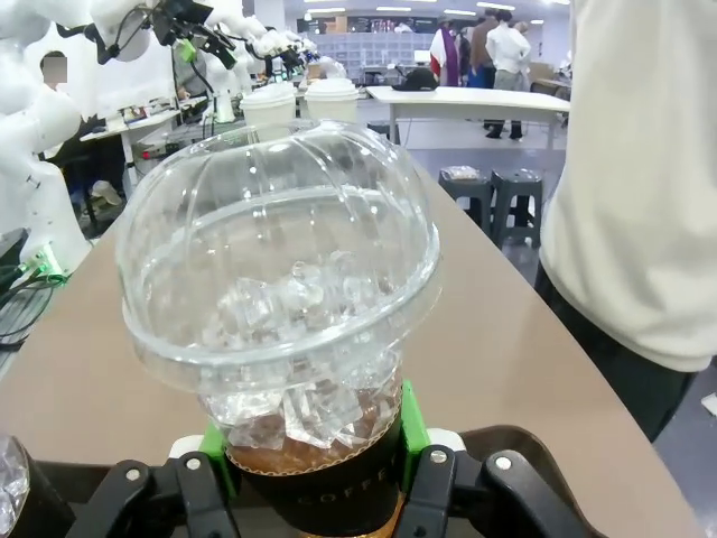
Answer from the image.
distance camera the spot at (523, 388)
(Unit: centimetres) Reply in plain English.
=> I'd say 30 centimeters.
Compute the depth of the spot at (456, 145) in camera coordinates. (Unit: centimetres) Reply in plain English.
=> Maybe 442 centimeters.
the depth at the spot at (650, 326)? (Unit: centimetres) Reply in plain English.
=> It's about 35 centimeters away.
